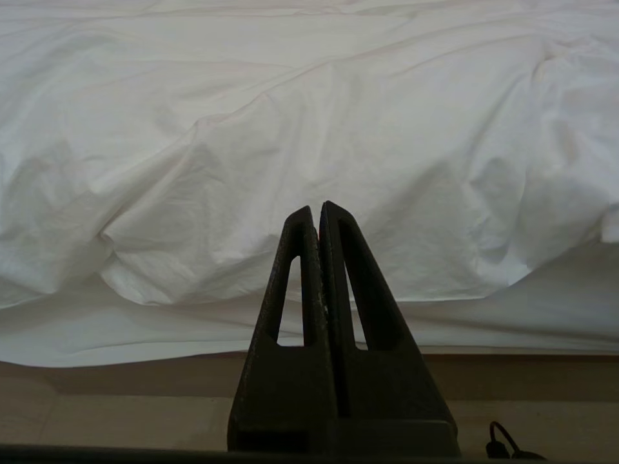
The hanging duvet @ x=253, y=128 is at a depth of 35.5 centimeters.
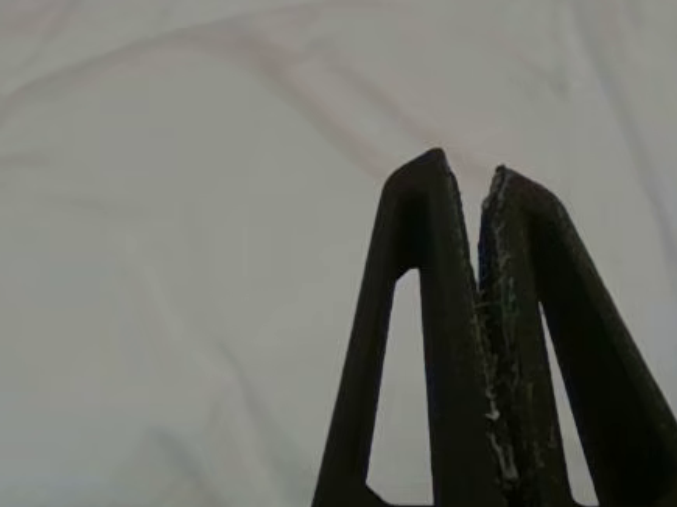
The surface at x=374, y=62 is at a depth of 64.6 centimeters.
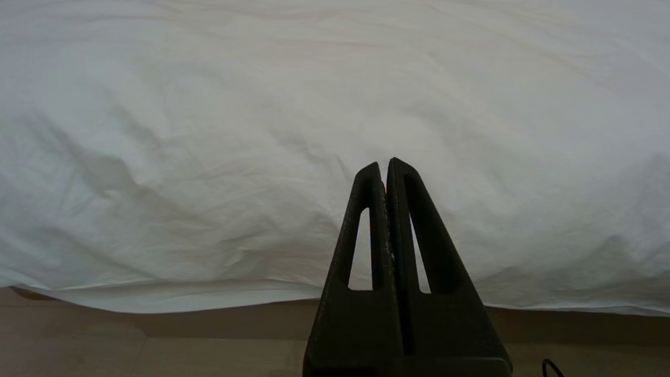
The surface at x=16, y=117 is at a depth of 38.7 centimeters.
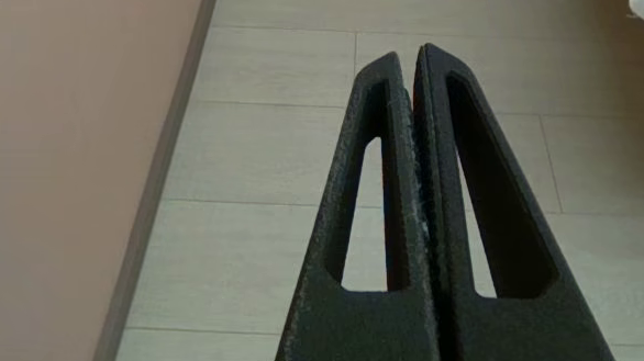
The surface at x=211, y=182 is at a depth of 101.8 centimeters.
